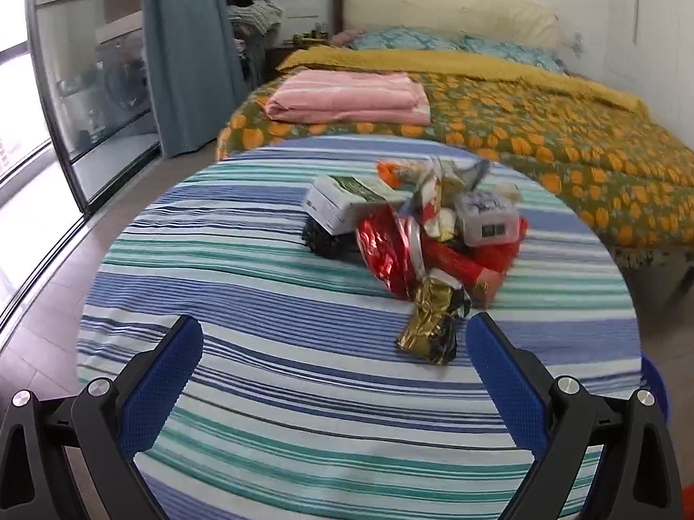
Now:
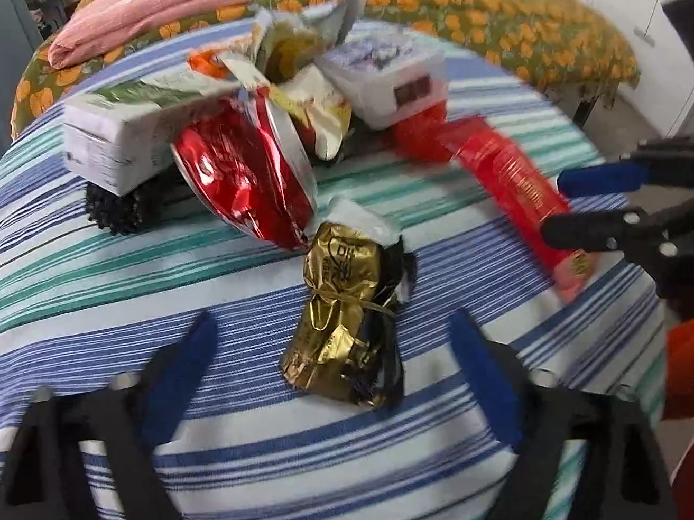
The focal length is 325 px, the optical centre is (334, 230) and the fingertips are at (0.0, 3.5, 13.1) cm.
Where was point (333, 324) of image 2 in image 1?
[426, 320]
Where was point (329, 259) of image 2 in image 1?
[428, 292]
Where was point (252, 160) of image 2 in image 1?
[399, 246]
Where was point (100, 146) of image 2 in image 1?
[332, 207]
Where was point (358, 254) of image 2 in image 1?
[442, 292]
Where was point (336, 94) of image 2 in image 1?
[454, 219]
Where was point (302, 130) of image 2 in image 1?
[428, 236]
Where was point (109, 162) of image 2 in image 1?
[334, 217]
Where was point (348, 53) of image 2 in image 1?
[472, 198]
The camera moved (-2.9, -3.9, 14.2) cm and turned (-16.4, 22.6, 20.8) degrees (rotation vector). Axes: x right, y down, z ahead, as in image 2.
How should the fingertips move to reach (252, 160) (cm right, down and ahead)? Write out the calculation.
Same point in image 1: (399, 246)
Lens distortion: too large to triangulate
Depth: about 14.2 cm
Right of the camera: about -3.7 cm
Down from the camera: about -3.2 cm
Offset = (right, down, depth) - fingertips = (-3.7, -3.2, 14.2) - (0.0, 3.5, 13.1) = (-3.7, -6.7, 1.1) cm
Would the fingertips close on that exact spot? no
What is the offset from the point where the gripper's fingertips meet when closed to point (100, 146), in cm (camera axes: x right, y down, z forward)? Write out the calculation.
Same point in image 1: (332, 207)
Lens distortion: too large to triangulate
Depth: about 11.1 cm
Right of the camera: about -10.2 cm
Down from the camera: about -3.7 cm
Offset = (right, down, depth) - fingertips = (-10.2, -3.7, 11.1) - (0.0, 3.5, 13.1) = (-10.2, -7.2, -2.0) cm
Would the fingertips close on that exact spot? no
